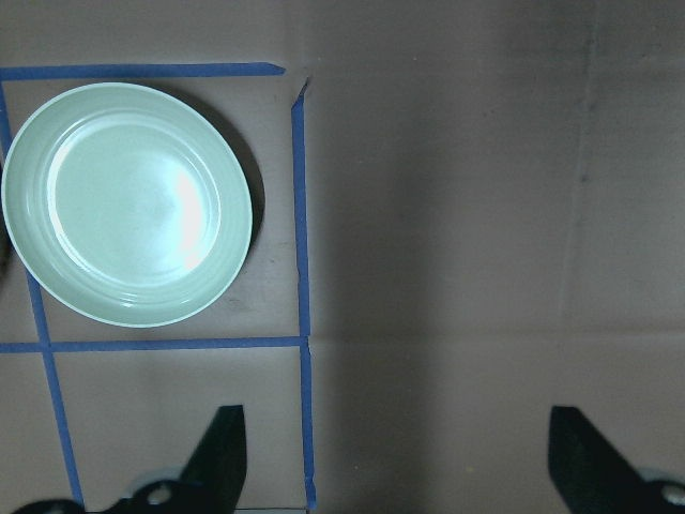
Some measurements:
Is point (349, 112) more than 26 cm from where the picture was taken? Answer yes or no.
yes
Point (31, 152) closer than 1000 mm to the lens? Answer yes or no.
yes
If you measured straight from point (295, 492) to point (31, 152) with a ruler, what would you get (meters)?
0.399 m
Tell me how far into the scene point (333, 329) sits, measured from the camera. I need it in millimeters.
463 mm
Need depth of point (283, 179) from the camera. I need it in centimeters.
42.3 cm
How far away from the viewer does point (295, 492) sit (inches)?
20.1 in
